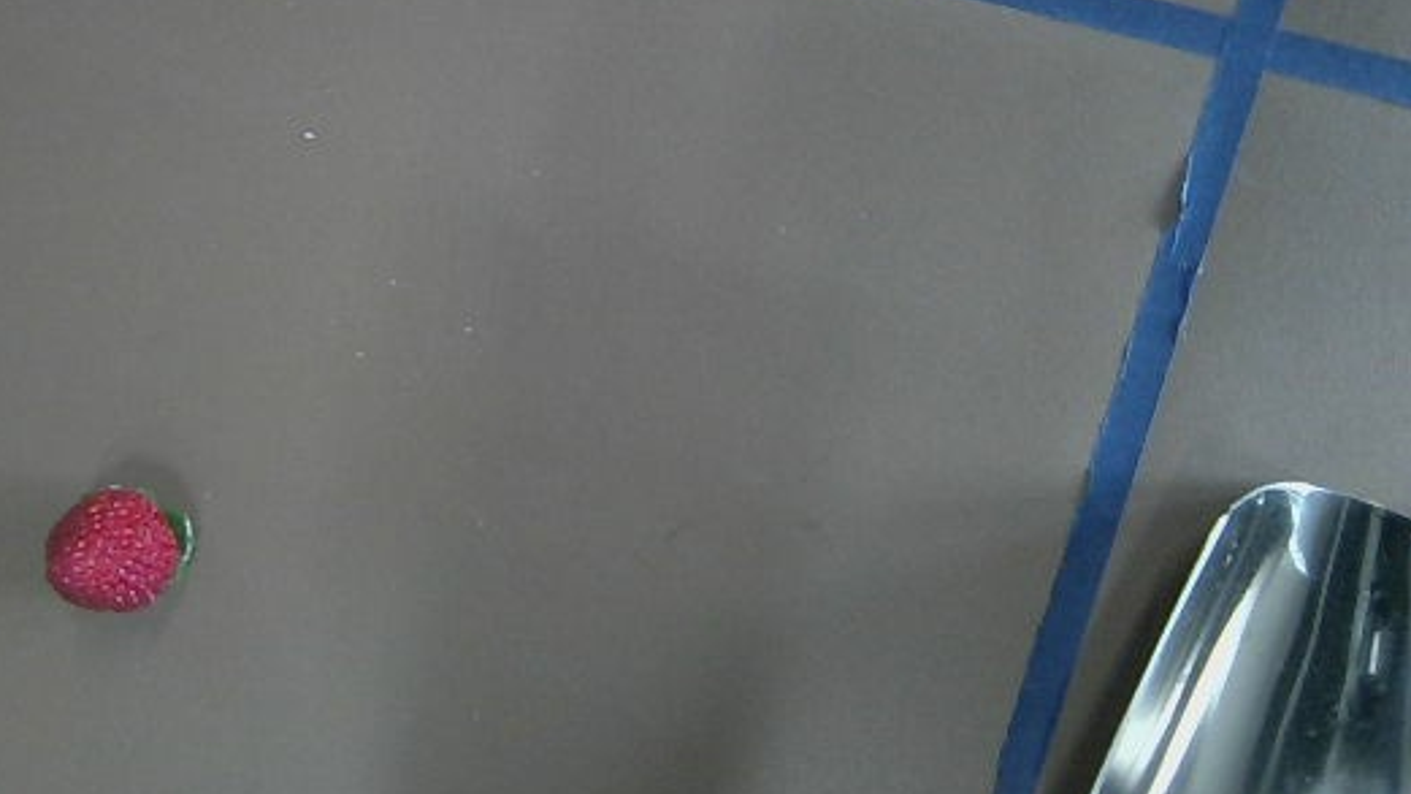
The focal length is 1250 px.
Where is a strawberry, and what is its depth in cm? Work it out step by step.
Pixel: (117, 551)
Endpoints: (61, 520), (168, 584)
Size in the image = sqrt((168 - 61)^2 + (584 - 520)^2) = 125 px
Real size ≈ 3.1 cm
Distance from the camera = focal length * real size / size in the image = 1250 * 3.1 / 125 = 31.0 cm
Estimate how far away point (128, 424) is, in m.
0.34
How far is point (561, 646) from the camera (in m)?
0.31
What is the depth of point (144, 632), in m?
0.33
